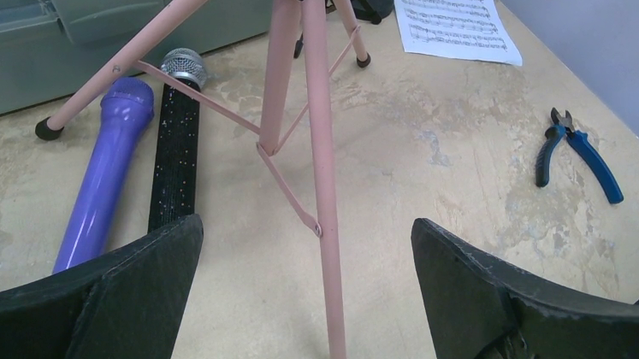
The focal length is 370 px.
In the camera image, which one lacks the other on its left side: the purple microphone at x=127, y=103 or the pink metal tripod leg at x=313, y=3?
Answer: the purple microphone
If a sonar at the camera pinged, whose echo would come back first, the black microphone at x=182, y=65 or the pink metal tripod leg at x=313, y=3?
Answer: the pink metal tripod leg
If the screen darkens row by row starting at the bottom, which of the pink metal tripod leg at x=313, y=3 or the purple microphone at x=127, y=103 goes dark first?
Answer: the purple microphone
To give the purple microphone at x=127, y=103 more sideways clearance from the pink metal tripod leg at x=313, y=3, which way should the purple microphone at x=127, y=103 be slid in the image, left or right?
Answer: left
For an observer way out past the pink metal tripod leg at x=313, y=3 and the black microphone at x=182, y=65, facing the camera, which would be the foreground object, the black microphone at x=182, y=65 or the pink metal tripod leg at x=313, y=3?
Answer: the black microphone
